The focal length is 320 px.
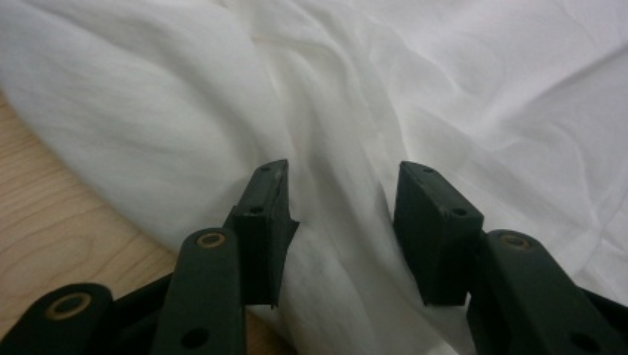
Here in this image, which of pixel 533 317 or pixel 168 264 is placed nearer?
pixel 533 317

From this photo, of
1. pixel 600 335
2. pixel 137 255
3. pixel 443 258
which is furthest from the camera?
pixel 137 255

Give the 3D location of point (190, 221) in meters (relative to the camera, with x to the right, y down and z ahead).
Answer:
(-0.038, 0.014, 0.098)

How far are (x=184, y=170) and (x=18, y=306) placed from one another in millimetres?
71

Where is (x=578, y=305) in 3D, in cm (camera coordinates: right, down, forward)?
(4.4, 2.2, 5.3)

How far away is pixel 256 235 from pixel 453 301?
5.1 centimetres

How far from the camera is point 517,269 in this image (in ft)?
0.199

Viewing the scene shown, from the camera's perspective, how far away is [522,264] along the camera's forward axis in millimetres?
62

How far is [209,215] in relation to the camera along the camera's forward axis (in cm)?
10.0

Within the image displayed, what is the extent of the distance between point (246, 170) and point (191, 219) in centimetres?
2.3

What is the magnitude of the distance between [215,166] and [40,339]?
0.203 feet

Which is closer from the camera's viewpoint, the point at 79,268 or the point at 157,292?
the point at 157,292

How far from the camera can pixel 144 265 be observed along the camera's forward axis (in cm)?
9.8

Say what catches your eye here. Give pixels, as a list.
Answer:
- dress (341, 193)

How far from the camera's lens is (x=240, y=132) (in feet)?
0.357

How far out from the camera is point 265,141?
108 mm

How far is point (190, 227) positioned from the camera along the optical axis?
0.098 metres

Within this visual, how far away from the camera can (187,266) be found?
6.3cm
